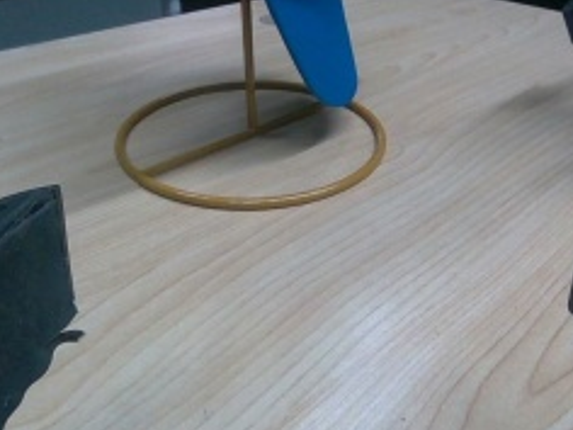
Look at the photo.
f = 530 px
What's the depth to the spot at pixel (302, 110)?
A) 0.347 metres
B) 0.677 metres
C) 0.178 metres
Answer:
A)
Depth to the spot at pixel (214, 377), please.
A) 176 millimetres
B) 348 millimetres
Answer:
A)
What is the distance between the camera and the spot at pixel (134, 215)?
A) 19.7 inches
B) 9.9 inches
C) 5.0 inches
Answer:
B)
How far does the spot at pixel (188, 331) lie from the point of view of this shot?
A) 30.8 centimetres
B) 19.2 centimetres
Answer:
B)
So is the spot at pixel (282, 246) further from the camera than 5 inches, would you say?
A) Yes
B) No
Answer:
A)
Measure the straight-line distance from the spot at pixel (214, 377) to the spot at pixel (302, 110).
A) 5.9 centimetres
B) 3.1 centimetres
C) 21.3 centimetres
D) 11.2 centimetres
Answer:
C)
